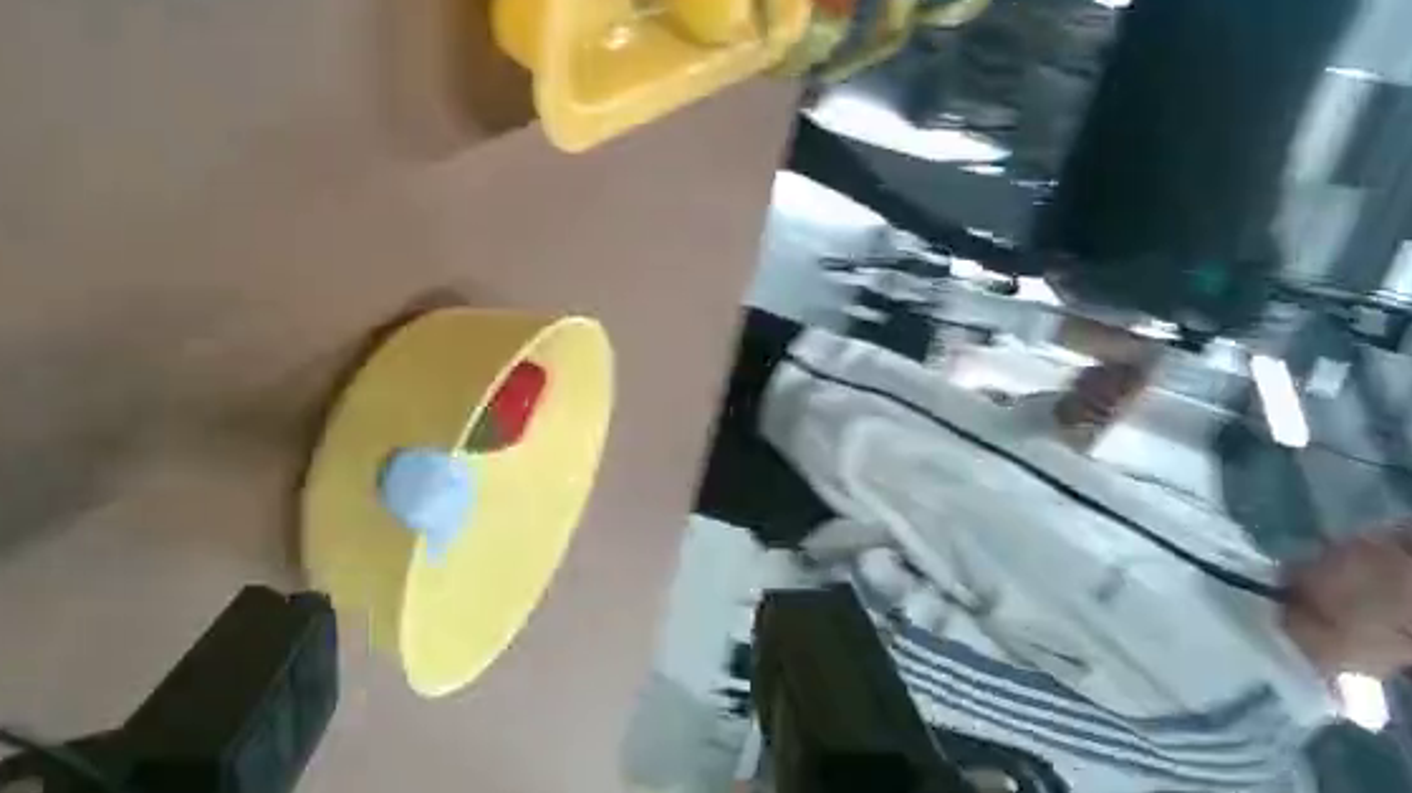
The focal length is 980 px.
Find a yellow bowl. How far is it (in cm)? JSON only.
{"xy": [443, 614], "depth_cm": 30.8}
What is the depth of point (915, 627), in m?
1.156
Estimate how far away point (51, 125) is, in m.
0.168
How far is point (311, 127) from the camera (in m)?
0.228
